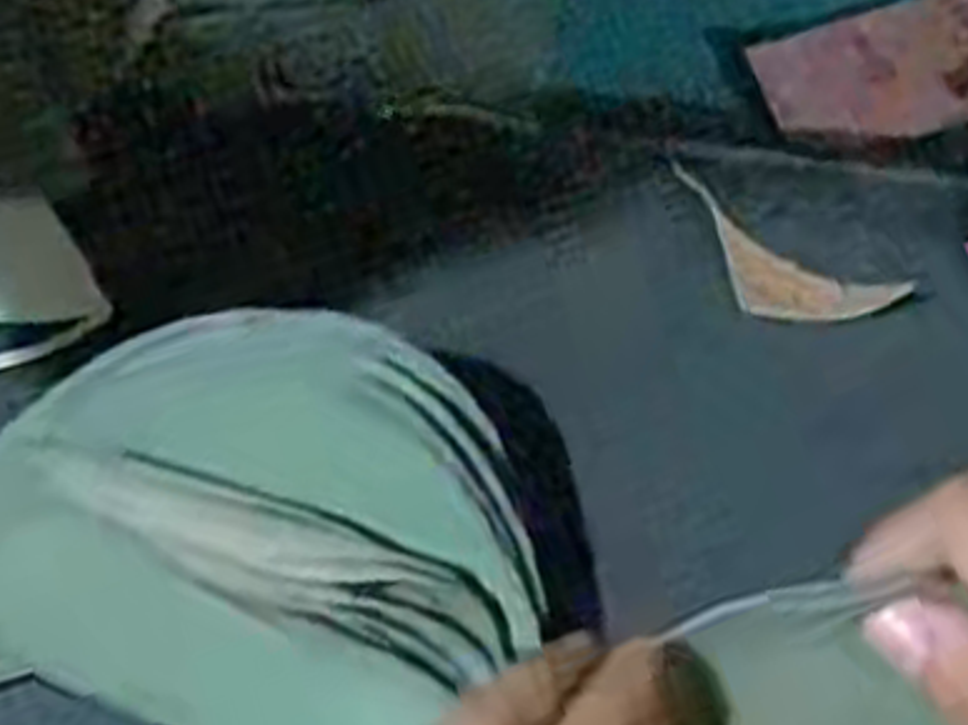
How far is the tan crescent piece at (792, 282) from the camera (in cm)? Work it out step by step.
Edges: (671, 170), (914, 295)
Real size ≈ 7.0 cm
Apparent size = sqrt((914 - 671)^2 + (295 - 170)^2) = 273 px
Focal length ≈ 1710 px
Depth = focal length * real size / apparent size = 1710 * 7.0 / 273 = 43.8 cm
